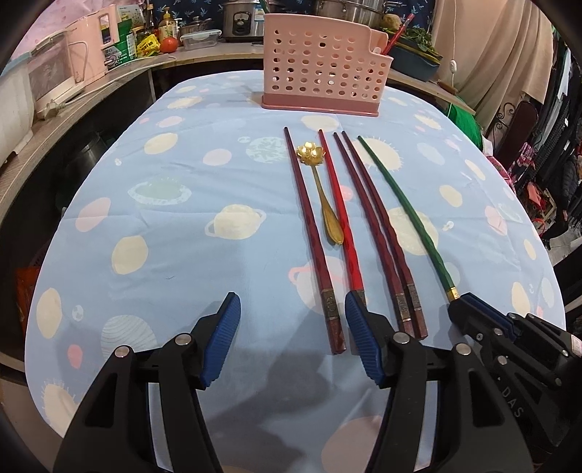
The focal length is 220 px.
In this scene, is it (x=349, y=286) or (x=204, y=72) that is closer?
(x=349, y=286)

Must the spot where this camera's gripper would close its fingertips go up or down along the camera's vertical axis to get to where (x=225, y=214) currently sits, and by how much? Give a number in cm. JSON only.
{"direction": "up", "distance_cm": 5.1}

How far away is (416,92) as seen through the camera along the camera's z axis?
0.557 meters

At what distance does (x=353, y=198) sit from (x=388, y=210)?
0.109ft

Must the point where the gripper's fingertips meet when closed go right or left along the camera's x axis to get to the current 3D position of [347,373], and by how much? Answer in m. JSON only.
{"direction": "right", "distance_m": 0.032}

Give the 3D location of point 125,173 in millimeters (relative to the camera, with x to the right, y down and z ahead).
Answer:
(-181, -68, 188)

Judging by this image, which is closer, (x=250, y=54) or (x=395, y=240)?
(x=395, y=240)

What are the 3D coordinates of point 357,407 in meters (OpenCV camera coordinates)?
(0.037, 0.097, 0.096)

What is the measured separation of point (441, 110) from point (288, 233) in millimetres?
971

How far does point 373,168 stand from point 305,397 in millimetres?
212

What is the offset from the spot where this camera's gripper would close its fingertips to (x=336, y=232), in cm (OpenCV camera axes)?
(3.3, -3.7, 3.0)

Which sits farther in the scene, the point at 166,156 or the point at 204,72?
the point at 204,72

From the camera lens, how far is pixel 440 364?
61 mm

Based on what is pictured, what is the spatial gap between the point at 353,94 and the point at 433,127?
0.599ft

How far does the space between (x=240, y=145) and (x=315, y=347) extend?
20.3 cm

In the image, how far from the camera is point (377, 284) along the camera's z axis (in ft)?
0.466

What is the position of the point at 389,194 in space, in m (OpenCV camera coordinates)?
(0.093, -0.039, 0.196)

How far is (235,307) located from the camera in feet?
0.366

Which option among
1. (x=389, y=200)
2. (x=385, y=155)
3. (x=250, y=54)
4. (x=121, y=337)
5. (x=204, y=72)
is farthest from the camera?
(x=204, y=72)

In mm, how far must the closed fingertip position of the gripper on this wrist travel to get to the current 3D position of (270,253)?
33

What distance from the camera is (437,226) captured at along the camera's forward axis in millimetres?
179

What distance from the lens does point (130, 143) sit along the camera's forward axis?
223 millimetres

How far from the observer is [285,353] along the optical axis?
0.114 m

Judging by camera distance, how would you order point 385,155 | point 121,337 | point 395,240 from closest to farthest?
1. point 121,337
2. point 395,240
3. point 385,155

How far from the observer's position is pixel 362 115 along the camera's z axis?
11.73 inches

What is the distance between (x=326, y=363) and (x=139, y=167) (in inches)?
9.91

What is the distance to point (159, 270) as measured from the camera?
134mm
